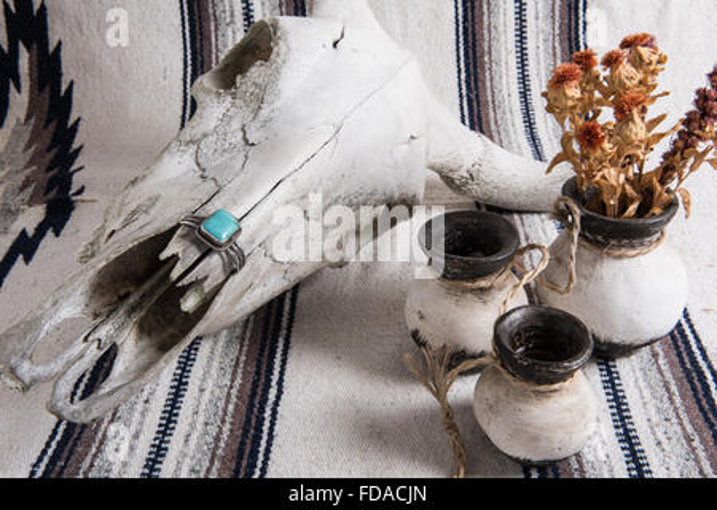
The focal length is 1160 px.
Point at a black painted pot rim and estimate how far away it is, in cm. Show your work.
Location: (617, 223)
Endpoints: (563, 195), (663, 228)
Size in the image = √((663 − 563)² + (228 − 195)²) = 105 px
Actual size ≈ 8.1 cm
Distance = focal length × actual size ÷ size in the image = 1160 × 8.1 ÷ 105 = 89.5 cm
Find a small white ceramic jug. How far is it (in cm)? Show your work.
Location: (537, 386)
Endpoints: (534, 462), (540, 306)
Size in the image = √((540 − 534)² + (462 − 306)²) = 156 px
Actual size ≈ 11.3 cm
Distance = focal length × actual size ÷ size in the image = 1160 × 11.3 ÷ 156 = 84.0 cm
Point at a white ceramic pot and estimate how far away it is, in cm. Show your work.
Location: (619, 281)
Endpoints: (563, 190), (660, 338)
Size in the image = √((660 − 563)² + (338 − 190)²) = 177 px
Actual size ≈ 14.0 cm
Distance = focal length × actual size ÷ size in the image = 1160 × 14.0 ÷ 177 = 91.8 cm
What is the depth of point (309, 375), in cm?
96.6
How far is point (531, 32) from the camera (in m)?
1.300
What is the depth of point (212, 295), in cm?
86.4
